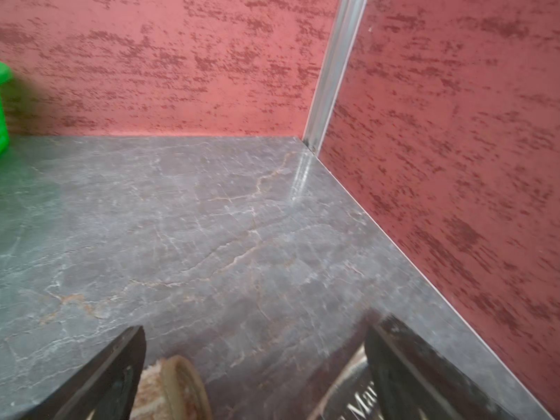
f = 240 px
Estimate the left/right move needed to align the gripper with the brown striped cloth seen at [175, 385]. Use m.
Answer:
0.043 meters left
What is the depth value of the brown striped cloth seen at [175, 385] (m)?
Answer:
0.129 meters
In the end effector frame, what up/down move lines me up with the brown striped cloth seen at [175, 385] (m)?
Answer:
0.052 meters down
